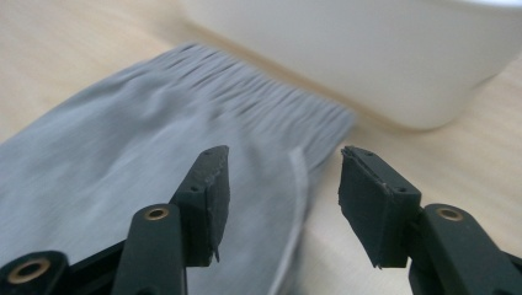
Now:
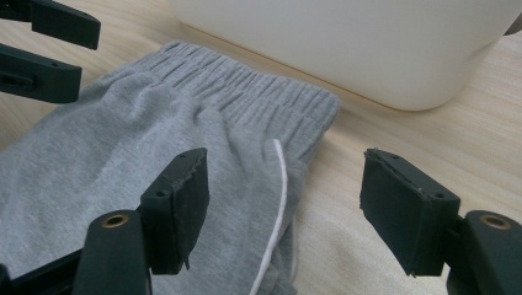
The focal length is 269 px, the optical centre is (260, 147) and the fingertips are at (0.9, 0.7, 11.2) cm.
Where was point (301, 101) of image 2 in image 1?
[321, 112]
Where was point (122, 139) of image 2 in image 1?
[138, 133]
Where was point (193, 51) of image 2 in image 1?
[211, 54]
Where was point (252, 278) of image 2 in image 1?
[274, 276]
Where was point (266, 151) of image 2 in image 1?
[284, 158]
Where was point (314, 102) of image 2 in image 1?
[333, 114]
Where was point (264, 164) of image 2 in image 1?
[281, 170]
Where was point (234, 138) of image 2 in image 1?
[252, 143]
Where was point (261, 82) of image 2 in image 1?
[280, 91]
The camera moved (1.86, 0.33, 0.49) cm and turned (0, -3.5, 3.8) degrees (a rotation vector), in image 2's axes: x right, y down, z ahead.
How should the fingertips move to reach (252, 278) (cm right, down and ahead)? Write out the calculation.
In image 1: (274, 276)
Lens distortion: small
With the camera's turn undone = (274, 276) rotated by (0, 3.5, -3.8) degrees = (299, 275)
Disparity in x = 299 − 252 = 47 px
Pixels from centre = 299 − 260 = 39 px
Depth = (focal length × move right − pixels from centre × move ahead) ÷ disparity = (269 × 1.86 − 39 × 0.49) ÷ 47 = (500.34 − 19.11) ÷ 47 = 481.23 ÷ 47 = 10.2 cm
Right of the camera = (x − centre x) × depth ÷ focal length = (252 − 260) × 10.2 ÷ 269 = -0.3 cm
Down from the camera = (y − centre y) × depth ÷ focal length = (278 − 147) × 10.2 ÷ 269 = 5.0 cm
From the fingertips = (right, down, depth) − fingertips = (-0.3, 5.0, 10.2) − (0.9, 0.7, 11.2) = (-1.2, 4.3, -1.0) cm
Between the fingers? no
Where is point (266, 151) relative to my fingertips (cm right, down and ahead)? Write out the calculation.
In image 1: (284, 158)
Lens distortion: small
With the camera's turn undone = (284, 158) rotated by (0, 3.5, -3.8) degrees = (301, 156)
Disparity in x = 301 − 266 = 35 px
Pixels from centre = 301 − 260 = 41 px
Depth = (focal length × move right − pixels from centre × move ahead) ÷ disparity = (269 × 1.86 − 41 × 0.49) ÷ 35 = (500.34 − 20.09) ÷ 35 = 480.25 ÷ 35 = 13.7 cm
Right of the camera = (x − centre x) × depth ÷ focal length = (266 − 260) × 13.7 ÷ 269 = 0.3 cm
Down from the camera = (y − centre y) × depth ÷ focal length = (151 − 147) × 13.7 ÷ 269 = 0.2 cm
From the fingertips = (right, down, depth) − fingertips = (0.3, 0.2, 13.7) − (0.9, 0.7, 11.2) = (-0.6, -0.5, 2.5) cm
Between the fingers? no
